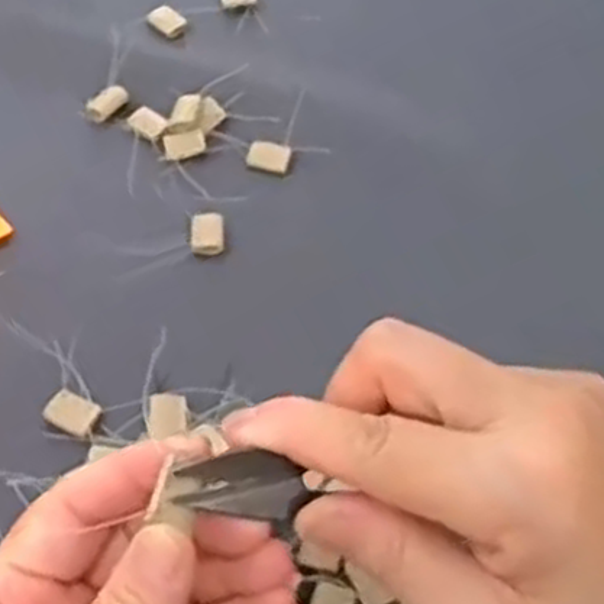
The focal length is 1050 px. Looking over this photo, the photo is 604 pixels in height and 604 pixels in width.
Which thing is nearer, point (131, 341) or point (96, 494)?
point (96, 494)

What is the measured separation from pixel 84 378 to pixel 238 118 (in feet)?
0.527

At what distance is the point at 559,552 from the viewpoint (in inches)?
10.29

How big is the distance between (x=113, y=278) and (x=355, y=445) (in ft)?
0.696

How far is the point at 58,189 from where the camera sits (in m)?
0.484

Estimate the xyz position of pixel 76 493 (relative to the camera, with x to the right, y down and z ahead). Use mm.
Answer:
(-63, 53, 289)

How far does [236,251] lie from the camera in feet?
1.531

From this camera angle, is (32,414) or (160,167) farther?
(160,167)

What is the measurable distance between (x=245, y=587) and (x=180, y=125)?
27.1 centimetres

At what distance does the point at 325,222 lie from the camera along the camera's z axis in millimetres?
480

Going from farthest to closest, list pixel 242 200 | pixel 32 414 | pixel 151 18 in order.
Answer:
pixel 151 18 > pixel 242 200 > pixel 32 414

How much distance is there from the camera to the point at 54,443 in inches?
15.96

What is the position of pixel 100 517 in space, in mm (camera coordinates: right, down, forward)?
(-56, 59, 289)

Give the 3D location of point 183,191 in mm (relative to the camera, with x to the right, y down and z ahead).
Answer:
(-56, -51, 484)

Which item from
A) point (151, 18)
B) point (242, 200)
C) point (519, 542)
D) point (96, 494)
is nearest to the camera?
point (519, 542)

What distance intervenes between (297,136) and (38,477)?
20.6 centimetres

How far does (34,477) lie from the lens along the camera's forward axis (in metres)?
0.398

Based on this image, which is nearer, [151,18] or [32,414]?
[32,414]

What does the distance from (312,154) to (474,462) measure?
0.260 m

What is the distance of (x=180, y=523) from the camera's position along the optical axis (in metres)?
0.273

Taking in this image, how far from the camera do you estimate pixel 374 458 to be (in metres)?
0.269

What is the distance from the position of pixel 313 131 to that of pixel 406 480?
0.271 meters

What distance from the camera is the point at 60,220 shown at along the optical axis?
474 mm
